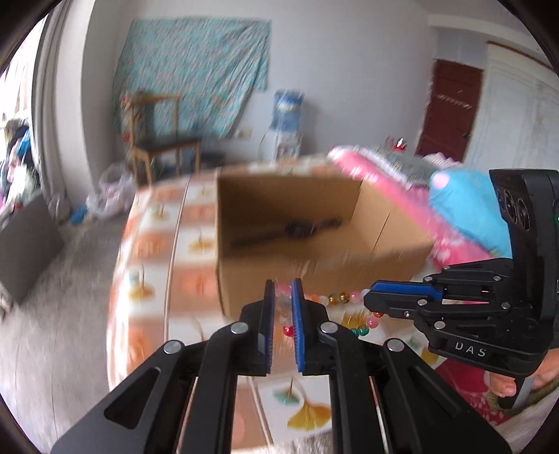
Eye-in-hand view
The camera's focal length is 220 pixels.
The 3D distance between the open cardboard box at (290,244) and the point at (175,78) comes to 1.764 m.
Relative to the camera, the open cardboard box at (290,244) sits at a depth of 0.388 m.
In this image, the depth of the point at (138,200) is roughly 0.471 m.
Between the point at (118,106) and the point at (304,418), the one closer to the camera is the point at (304,418).
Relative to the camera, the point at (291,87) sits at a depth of 1.622 m.
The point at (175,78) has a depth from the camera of 1.247 m.
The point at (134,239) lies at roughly 0.352 m from the camera.
